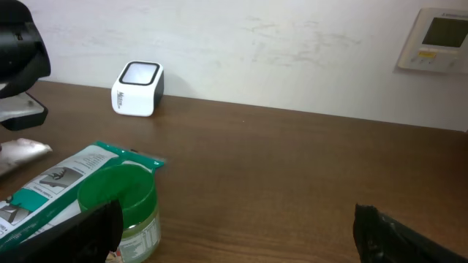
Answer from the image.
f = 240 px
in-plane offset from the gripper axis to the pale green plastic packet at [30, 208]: left by 9.0 in / down by 4.7 in
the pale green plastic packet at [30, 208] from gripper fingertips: 11.4 in
